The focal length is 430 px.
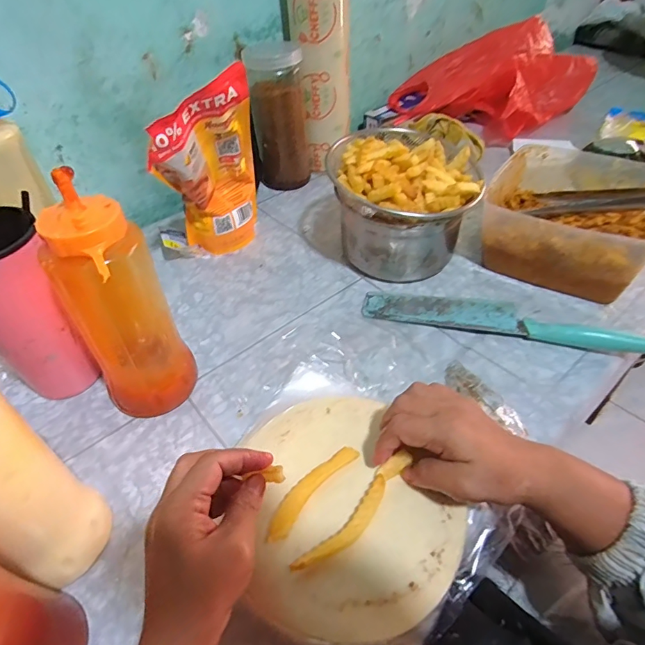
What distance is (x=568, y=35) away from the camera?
1301mm

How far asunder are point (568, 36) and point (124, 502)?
65.00 inches

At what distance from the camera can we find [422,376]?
0.464 m

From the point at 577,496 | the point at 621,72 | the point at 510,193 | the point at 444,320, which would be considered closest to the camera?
the point at 577,496

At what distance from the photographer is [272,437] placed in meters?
0.383

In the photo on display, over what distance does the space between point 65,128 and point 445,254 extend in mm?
523

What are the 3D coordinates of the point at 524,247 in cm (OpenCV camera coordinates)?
(24.6, -9.2, 52.6)

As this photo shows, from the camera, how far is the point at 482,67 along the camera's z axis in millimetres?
905

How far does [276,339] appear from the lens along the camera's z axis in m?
0.502

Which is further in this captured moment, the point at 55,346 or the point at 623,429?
the point at 623,429

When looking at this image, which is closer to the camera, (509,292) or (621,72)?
(509,292)

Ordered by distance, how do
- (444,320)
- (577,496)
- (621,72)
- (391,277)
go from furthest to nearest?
(621,72), (391,277), (444,320), (577,496)

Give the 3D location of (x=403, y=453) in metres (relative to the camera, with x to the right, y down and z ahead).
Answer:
(0.067, 0.109, 0.360)

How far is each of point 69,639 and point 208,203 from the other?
1.536 ft

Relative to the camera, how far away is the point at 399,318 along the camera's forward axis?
0.519 m

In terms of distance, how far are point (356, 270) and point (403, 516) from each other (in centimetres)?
33.6

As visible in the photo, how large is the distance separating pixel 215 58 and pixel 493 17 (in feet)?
2.467

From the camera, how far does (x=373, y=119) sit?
85.6cm

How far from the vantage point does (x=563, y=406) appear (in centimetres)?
42.9

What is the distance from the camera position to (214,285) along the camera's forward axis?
0.577m

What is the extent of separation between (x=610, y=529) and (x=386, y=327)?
27.2 cm

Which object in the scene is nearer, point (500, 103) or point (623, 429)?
point (500, 103)

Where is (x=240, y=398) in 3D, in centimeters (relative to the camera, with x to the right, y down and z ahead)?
(-8.4, 7.9, 44.7)
